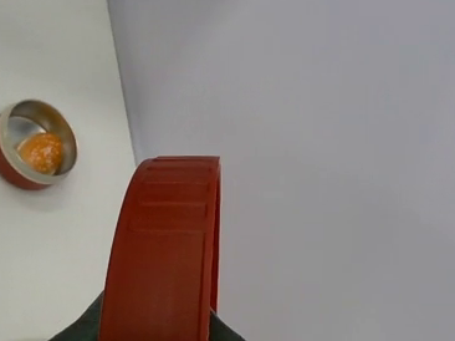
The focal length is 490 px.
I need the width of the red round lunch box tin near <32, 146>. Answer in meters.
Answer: 0.110
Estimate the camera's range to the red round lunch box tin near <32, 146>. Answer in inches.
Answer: 24.7
